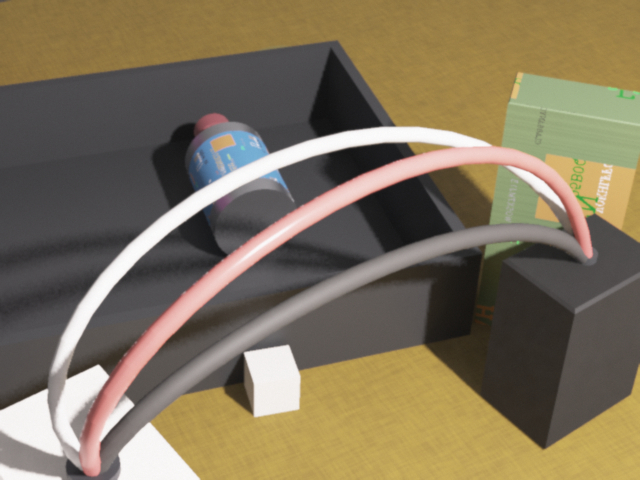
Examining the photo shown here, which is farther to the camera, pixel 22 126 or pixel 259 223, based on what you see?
pixel 22 126

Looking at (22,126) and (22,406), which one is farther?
(22,126)

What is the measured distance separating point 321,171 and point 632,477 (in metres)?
0.376

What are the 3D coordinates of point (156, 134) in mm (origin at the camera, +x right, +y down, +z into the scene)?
(-138, -89, 1041)

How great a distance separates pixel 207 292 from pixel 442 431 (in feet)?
1.174

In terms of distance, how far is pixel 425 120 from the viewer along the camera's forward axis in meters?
1.097

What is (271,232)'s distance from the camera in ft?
1.632

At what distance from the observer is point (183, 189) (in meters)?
0.998

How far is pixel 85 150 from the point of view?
1028 millimetres

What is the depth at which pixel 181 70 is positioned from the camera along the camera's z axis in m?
1.011

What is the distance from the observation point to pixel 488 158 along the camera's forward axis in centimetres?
59.1

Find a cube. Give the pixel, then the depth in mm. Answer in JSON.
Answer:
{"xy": [271, 380], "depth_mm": 795}

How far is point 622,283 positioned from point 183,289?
12.79 inches

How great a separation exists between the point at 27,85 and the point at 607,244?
0.479 meters

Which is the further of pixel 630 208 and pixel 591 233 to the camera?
pixel 630 208

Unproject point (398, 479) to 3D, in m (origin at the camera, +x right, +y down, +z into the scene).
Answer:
(0.049, 0.150, 0.773)

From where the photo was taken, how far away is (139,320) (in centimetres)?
77.0

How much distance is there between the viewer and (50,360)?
2.516 feet
